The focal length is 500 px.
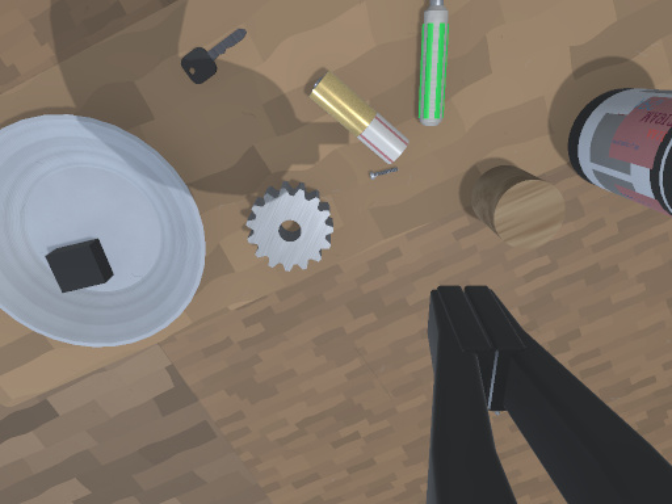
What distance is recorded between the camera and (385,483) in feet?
1.481

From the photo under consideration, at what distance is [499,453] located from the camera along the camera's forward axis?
444 mm

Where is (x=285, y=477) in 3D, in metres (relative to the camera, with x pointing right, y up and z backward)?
(-0.045, -0.202, -0.445)

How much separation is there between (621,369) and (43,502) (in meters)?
1.497

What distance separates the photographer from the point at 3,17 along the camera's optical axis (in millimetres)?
313

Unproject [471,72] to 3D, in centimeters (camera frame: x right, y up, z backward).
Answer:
(9.0, 11.9, -33.0)

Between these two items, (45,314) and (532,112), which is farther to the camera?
(45,314)

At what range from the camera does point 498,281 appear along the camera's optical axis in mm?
386

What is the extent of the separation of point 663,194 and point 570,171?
0.344 ft

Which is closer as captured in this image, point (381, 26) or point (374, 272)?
point (381, 26)

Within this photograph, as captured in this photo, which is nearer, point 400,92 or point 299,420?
point 400,92

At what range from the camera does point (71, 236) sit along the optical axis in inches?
14.03

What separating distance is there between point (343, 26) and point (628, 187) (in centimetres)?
19.9

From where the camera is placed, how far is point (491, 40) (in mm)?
324

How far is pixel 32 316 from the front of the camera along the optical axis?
1.178 feet

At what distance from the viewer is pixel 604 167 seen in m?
0.307

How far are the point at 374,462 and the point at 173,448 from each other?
1016mm
